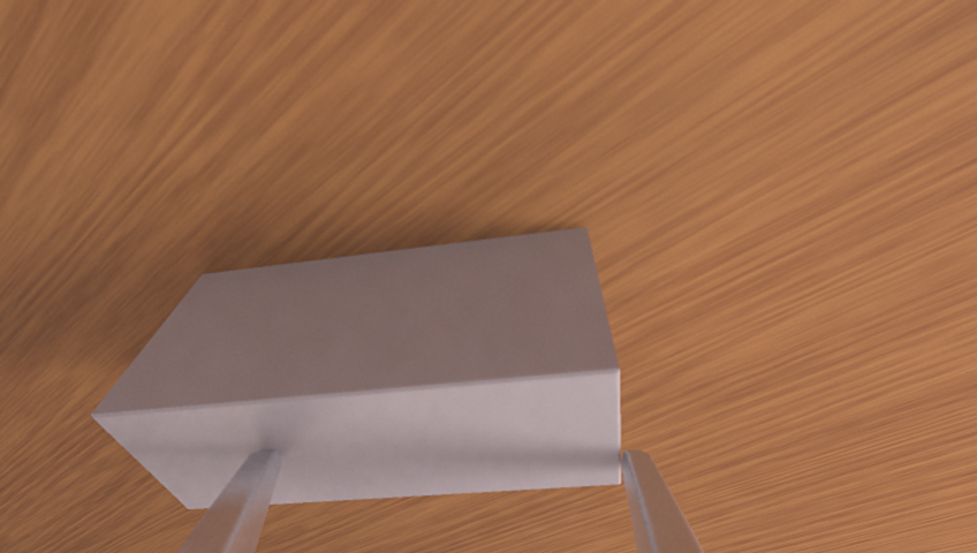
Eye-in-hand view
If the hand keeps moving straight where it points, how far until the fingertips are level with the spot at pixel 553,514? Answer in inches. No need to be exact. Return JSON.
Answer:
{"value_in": 2}
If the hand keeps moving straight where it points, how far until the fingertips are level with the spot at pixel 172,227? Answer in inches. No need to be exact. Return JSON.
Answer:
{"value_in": 2}
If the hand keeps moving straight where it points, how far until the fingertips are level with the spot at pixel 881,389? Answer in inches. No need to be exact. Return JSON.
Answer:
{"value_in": 2}
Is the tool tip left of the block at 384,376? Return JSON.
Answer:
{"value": false}
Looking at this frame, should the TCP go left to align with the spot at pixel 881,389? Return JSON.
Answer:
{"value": false}
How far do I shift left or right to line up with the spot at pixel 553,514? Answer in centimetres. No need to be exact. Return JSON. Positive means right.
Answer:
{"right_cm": 4}
